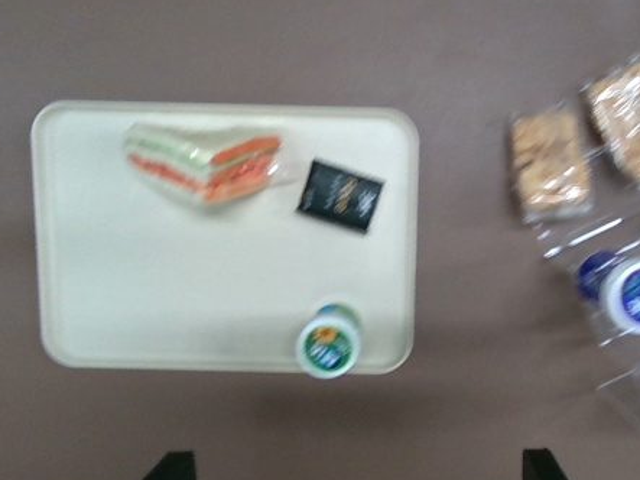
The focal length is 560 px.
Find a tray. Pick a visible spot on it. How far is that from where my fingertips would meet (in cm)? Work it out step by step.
Where the fingertips would meet: at (364, 455), depth ≈ 15.5 cm
Tray: at (156, 284), depth ≈ 57.3 cm
Ahead = object depth - fingertip depth = 57.3 - 15.5 = 41.8 cm
Right of the fingertips ≈ -24.1 cm
Down from the fingertips ≈ -3.3 cm
Total distance = √(ahead² + right² + down²) = √(41.8² + (-24.1)² + (-3.3)²) = 48.4 cm
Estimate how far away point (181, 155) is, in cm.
47.2
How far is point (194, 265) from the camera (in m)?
0.571
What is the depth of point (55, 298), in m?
0.574
